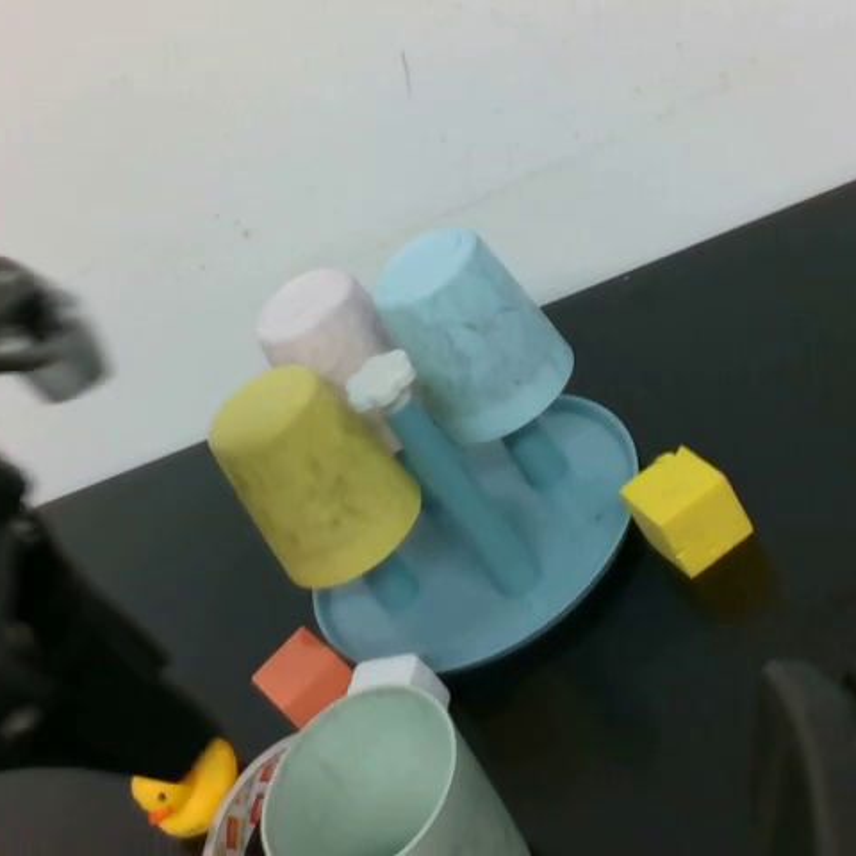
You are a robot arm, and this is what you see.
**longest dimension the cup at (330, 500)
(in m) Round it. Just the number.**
0.08

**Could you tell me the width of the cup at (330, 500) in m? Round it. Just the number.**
0.05

